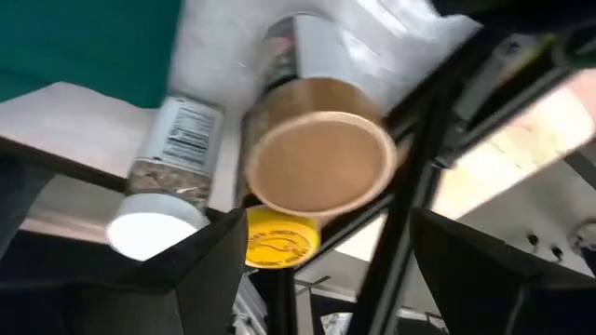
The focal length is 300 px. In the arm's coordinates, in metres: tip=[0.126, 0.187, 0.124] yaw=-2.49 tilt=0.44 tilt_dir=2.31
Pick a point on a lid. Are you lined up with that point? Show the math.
Lid: at (158, 219)
Going straight down, the gripper lands at: (325, 165)
Gap right in the image ≈ -0.081 m
Gap up in the image ≈ -0.032 m
Image right, in the arm's axes = (cos(yaw), sin(yaw)) = (cos(-2.49), sin(-2.49)) = (-0.795, -0.606)
Image up, in the arm's axes = (-sin(yaw), cos(yaw)) = (0.606, -0.795)
Move = gap right × image right + gap up × image up = -0.081 × (-0.795, -0.606) + (-0.032) × (0.606, -0.795) = (0.045, 0.075) m
Target = tip + move = (0.126, 0.187) + (0.045, 0.075) = (0.171, 0.262) m
Length of the move = √(0.045² + 0.075²) = 0.087 m
Lined up (within 0.02 m)? 0.087 ≥ 0.02, so no
